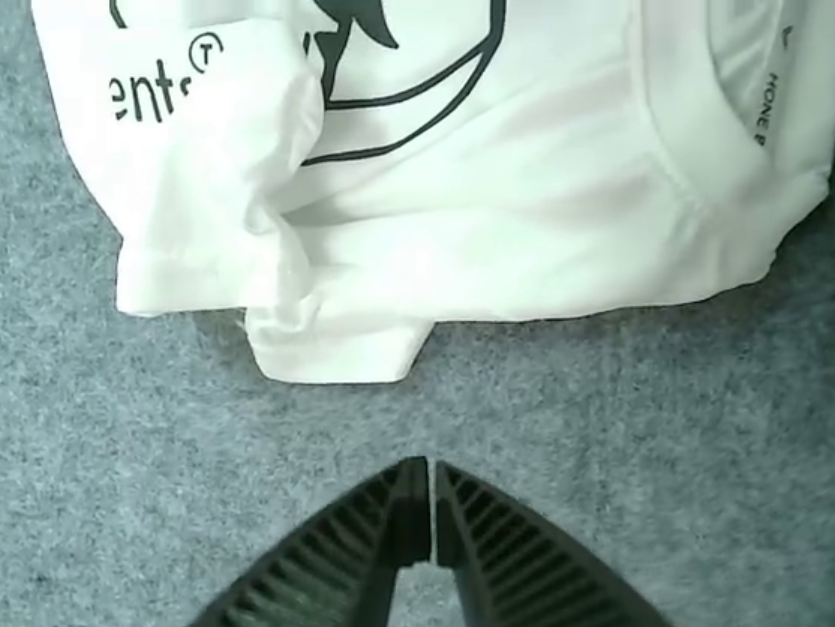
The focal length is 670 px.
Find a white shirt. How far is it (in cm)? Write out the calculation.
Pixel: (486, 210)
Edges: (90, 192), (828, 192)
Size in the image = 828 − 90 = 738 px
Actual size ≈ 23.6 cm
Depth = focal length × actual size / size in the image = 670 × 23.6 / 738 = 21.4 cm
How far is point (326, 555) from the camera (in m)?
0.104
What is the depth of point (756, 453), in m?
0.205
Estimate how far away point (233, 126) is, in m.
0.185
